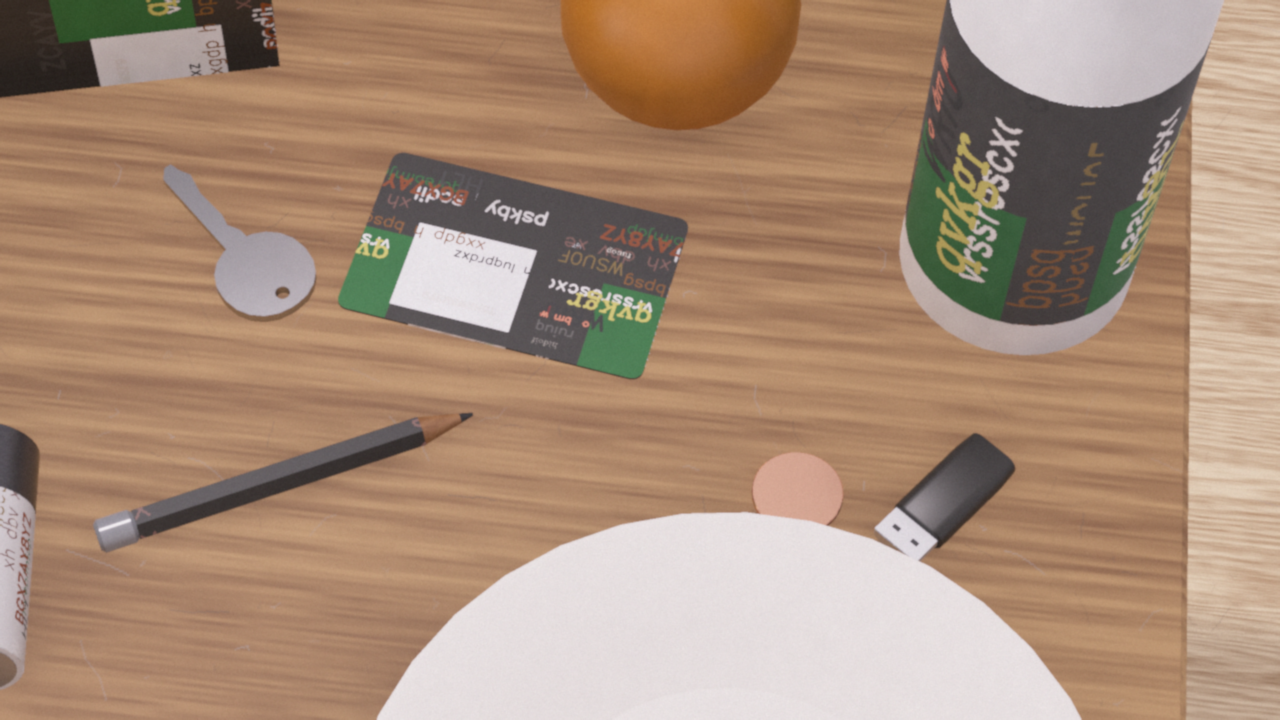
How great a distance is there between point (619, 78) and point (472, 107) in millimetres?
59

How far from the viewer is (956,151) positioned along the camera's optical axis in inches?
27.04

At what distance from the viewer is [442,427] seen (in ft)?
2.358

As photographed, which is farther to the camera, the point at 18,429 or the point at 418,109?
the point at 418,109

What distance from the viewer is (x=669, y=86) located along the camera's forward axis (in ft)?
2.415

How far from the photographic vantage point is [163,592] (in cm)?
69.8

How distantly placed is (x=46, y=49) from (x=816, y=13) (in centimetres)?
22.1

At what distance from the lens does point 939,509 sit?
2.322 ft

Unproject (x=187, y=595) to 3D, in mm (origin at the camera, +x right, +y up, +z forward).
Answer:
(-115, -60, 698)

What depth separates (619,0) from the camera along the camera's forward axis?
2.396 ft

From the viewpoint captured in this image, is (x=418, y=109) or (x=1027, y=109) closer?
(x=1027, y=109)

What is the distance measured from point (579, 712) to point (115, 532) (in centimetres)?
12.8

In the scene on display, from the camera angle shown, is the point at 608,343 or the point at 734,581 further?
the point at 608,343

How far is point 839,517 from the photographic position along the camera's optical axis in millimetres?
715

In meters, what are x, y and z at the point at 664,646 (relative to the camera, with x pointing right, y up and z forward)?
(0.006, -0.072, 0.685)

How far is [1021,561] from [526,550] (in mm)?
128

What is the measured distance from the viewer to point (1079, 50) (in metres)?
0.631
